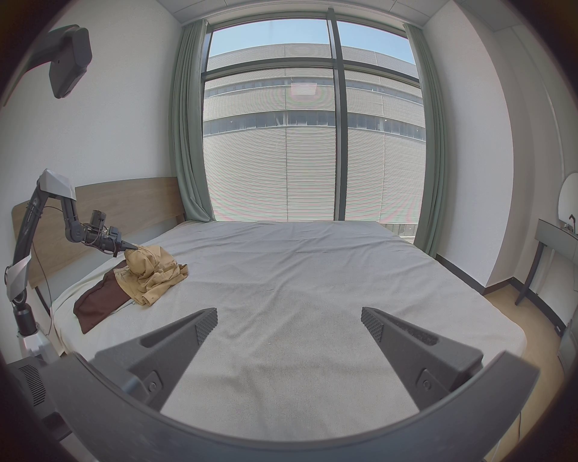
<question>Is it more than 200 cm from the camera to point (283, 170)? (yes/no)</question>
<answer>No</answer>
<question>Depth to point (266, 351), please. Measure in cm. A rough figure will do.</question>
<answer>30 cm</answer>
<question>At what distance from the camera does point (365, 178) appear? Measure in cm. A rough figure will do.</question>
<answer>134 cm</answer>
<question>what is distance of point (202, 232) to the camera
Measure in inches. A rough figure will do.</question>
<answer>45 in</answer>
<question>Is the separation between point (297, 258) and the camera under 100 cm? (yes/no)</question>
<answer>Yes</answer>
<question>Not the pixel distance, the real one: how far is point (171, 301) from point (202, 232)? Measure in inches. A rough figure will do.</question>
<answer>31 in</answer>
